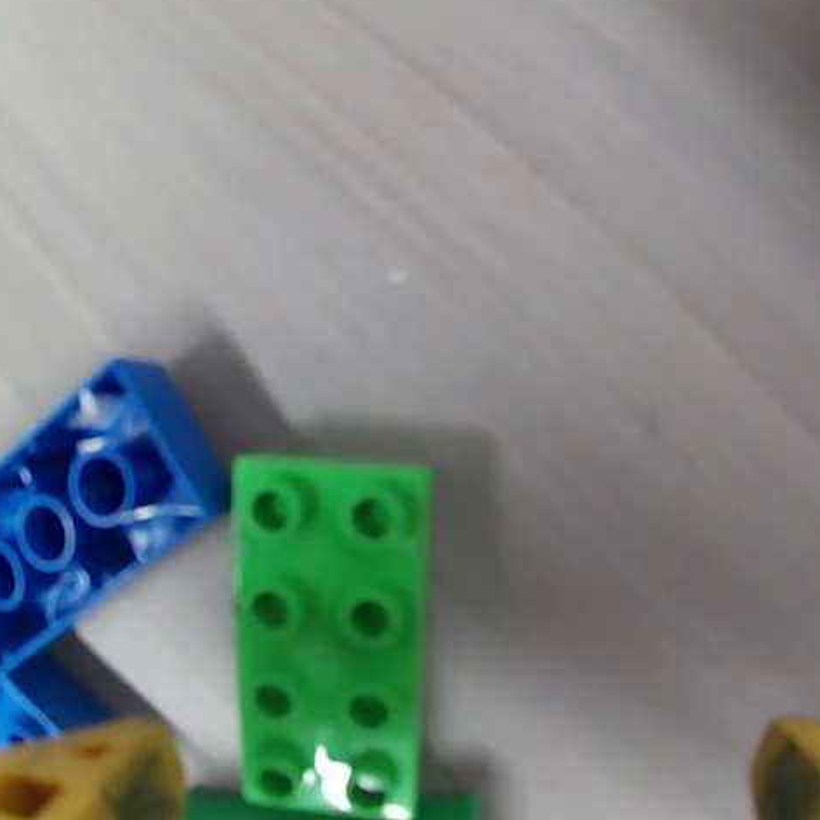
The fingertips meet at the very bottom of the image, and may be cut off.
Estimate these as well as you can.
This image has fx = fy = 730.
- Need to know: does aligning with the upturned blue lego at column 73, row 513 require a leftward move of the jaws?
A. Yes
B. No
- A
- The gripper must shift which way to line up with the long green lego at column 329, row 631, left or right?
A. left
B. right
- A
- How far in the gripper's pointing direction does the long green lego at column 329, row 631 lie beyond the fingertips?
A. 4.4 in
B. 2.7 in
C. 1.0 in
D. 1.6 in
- C
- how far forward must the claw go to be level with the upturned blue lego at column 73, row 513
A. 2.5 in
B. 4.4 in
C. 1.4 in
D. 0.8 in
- C
